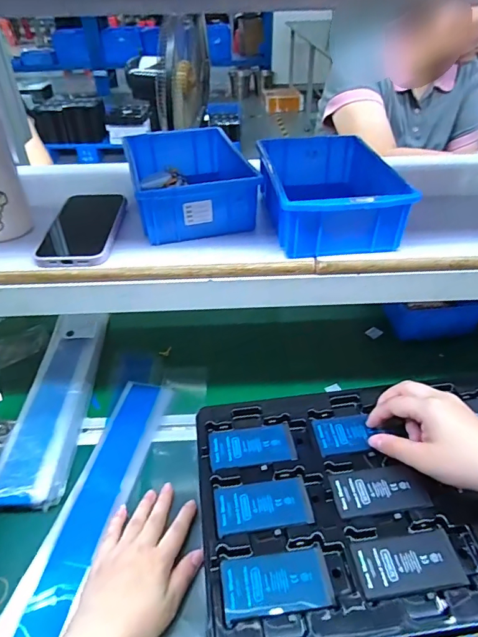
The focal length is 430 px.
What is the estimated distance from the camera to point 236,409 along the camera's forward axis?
464mm

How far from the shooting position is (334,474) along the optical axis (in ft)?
1.353

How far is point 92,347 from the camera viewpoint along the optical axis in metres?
0.641

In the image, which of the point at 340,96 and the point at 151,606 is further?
the point at 340,96

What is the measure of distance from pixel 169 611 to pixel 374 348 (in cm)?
45.7

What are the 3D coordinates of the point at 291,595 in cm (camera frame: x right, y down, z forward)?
(4.1, 21.4, 33.6)

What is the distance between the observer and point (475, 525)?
37.7 cm

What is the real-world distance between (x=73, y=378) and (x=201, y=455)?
0.258m

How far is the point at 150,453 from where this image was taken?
540 millimetres

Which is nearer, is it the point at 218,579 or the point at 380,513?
the point at 218,579

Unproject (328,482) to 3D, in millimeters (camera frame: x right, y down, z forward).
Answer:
(84, 153, 406)

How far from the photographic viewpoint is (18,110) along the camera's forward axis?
0.660 metres

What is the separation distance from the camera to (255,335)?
2.239ft

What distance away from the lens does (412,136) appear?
1.034m

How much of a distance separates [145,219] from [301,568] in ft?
1.154

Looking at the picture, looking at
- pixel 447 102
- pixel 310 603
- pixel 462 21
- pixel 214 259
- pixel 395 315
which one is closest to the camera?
pixel 310 603

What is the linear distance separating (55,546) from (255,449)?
237 mm

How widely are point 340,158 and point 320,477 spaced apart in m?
0.396

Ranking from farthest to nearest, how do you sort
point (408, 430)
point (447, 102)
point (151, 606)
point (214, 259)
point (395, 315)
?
point (447, 102), point (395, 315), point (214, 259), point (408, 430), point (151, 606)

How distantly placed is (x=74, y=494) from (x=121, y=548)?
104 mm

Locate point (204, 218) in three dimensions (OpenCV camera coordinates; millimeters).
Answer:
(-37, -108, 466)

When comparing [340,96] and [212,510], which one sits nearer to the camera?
[212,510]

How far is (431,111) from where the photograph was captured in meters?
1.027
